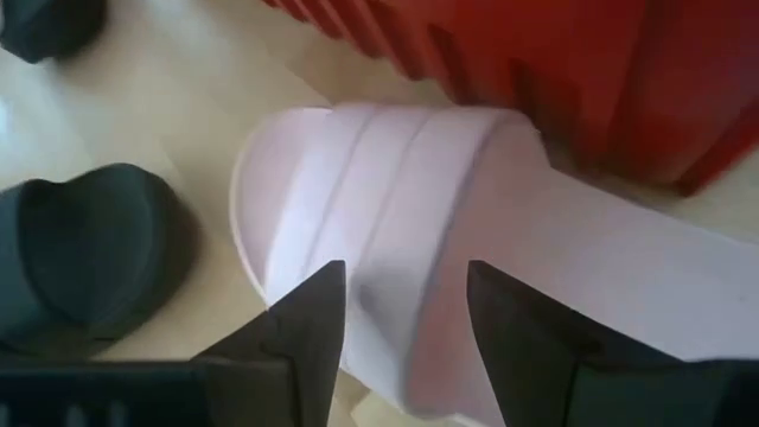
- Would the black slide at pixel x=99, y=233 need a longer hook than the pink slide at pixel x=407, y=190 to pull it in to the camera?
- yes
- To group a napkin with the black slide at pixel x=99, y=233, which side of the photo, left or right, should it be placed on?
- left
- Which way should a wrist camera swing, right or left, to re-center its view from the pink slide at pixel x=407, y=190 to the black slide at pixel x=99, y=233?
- left
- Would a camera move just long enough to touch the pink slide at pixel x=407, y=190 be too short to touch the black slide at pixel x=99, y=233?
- yes
